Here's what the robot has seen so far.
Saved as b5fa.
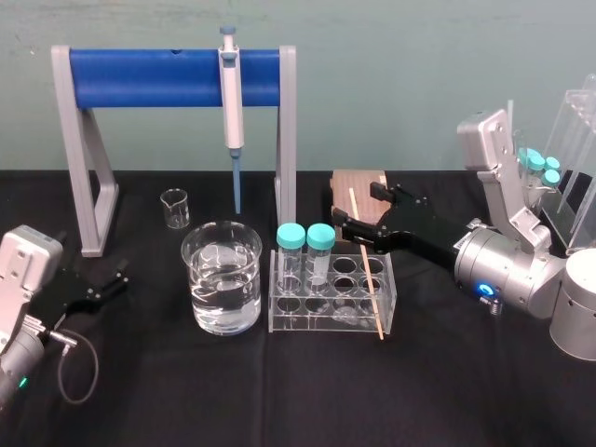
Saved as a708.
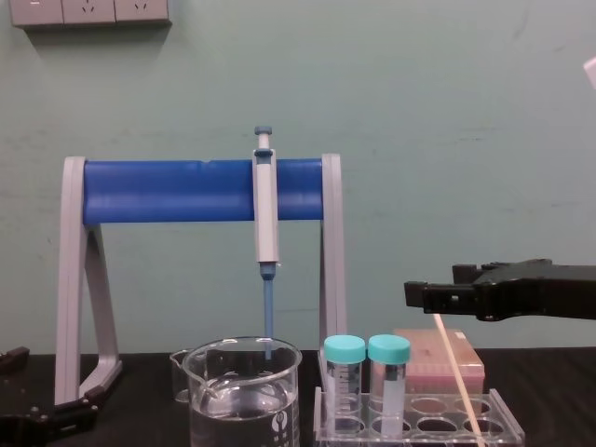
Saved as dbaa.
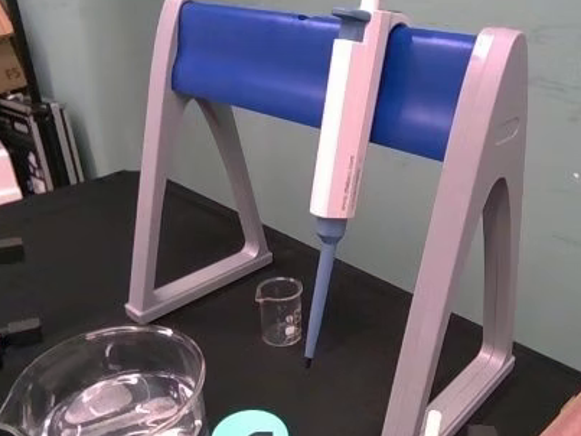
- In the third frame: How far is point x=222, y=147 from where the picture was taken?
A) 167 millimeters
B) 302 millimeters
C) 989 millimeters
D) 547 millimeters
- D) 547 millimeters
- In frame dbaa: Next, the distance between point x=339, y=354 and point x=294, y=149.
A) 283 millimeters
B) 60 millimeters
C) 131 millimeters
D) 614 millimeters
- D) 614 millimeters
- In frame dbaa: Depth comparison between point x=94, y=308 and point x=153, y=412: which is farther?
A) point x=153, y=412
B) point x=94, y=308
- B) point x=94, y=308
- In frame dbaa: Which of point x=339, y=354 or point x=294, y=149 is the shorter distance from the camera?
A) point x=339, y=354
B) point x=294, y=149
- A) point x=339, y=354
